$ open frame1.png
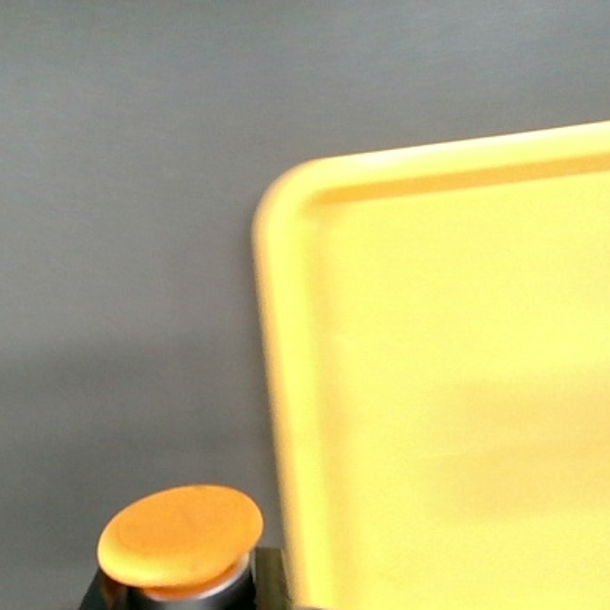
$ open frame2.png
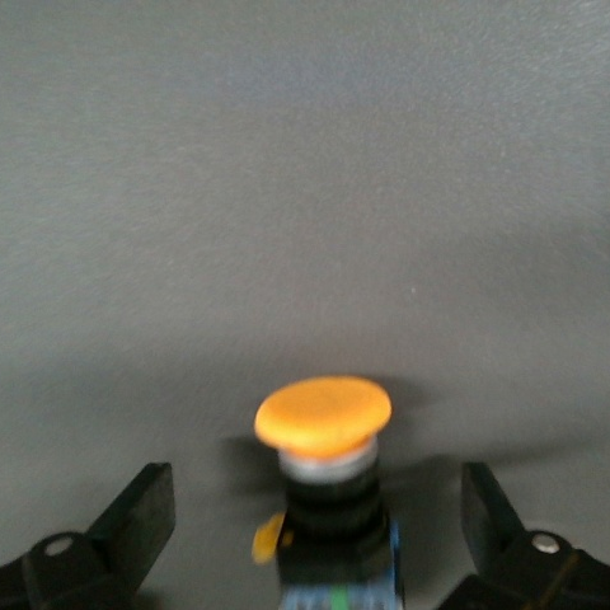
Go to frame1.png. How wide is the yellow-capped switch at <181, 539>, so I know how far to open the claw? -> Around 4.0 centimetres
